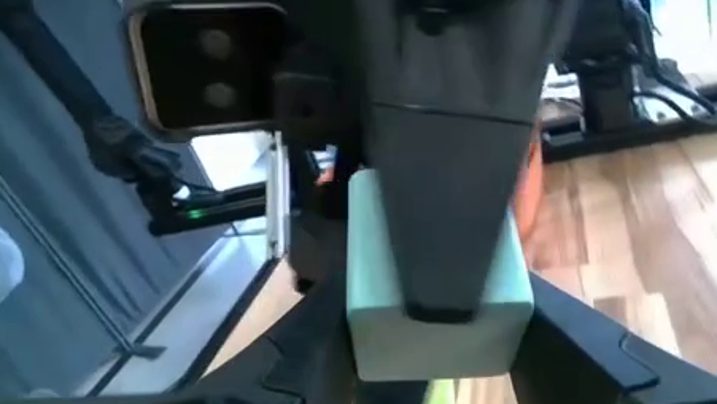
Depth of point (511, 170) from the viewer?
8.4 cm
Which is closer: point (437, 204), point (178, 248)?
Point (437, 204)
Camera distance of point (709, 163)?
43.7 cm
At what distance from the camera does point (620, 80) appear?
49.0 cm
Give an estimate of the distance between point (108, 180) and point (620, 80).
219.5 cm
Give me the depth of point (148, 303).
231.6 cm
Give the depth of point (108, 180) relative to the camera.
224.7 cm
